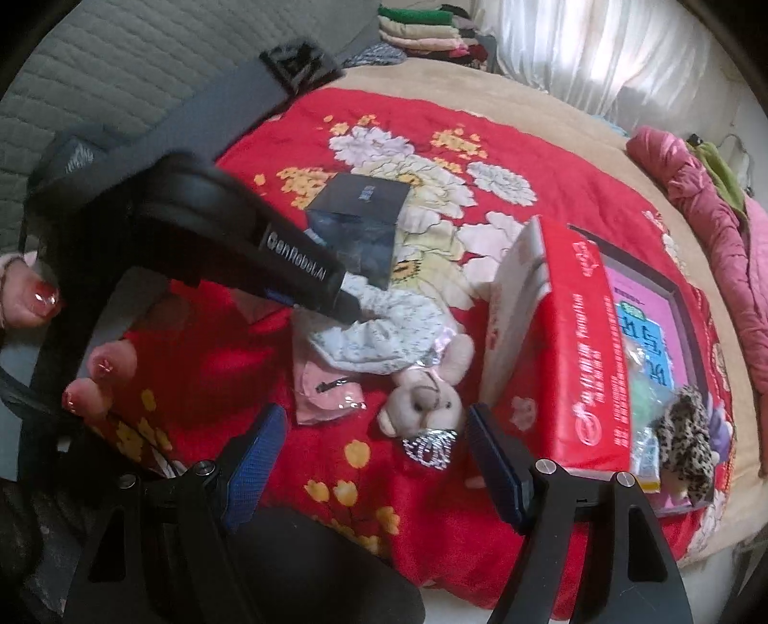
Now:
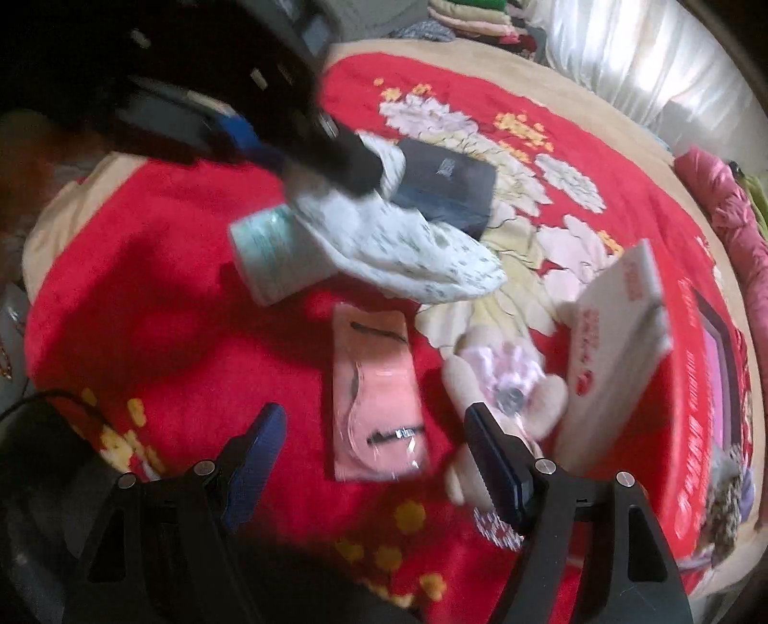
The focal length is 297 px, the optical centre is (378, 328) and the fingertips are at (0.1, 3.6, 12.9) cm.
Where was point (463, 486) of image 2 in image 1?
[393, 422]
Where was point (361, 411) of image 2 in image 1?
[311, 368]
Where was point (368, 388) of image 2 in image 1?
[316, 352]
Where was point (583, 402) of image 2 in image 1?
[493, 353]
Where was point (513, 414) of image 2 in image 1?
[430, 366]
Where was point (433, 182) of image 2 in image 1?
[355, 206]
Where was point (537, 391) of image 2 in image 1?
[448, 348]
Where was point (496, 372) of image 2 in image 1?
[414, 337]
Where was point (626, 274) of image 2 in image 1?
[519, 247]
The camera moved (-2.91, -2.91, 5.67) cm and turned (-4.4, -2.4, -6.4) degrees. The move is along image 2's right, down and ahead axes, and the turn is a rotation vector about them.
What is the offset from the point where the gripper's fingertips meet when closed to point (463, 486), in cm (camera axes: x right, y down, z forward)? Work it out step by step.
In image 1: (393, 422)
Lens distortion: too large to triangulate
Depth ≈ 11.6 cm
Right of the camera ≈ 3.8 cm
Down from the camera ≈ 7.1 cm
From the fingertips = (right, down, depth) - fingertips = (3.8, 7.1, 11.6) - (0.1, 3.6, 12.9) = (3.7, 3.5, -1.3) cm
Between the fingers? no
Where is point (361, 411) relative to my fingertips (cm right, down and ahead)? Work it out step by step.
In image 1: (311, 368)
Lens distortion: small
Corrected for the turn = (311, 368) rotated by (4.4, 2.4, 6.4) degrees = (322, 338)
Shift in y = 338 - 411 = -73 px
Pixels from centre = 338 - 328 = 10 px
Depth = (focal length · move down - pixels from centre · move ahead) / shift = (297 · (-2.91) - 10 · 5.67) / (-73) = (-864.27 - 56.7) / (-73) = -920.97 / (-73) = 12.6 cm
Right of the camera = (x - centre x) · depth / focal length = (361 - 378) · 12.6 / 297 = -0.7 cm
Down from the camera = (y - centre y) · depth / focal length = (411 - 328) · 12.6 / 297 = 3.5 cm
From the fingertips = (right, down, depth) - fingertips = (-0.7, 3.5, 12.6) - (0.1, 3.6, 12.9) = (-0.8, -0.1, -0.3) cm
Between the fingers? yes
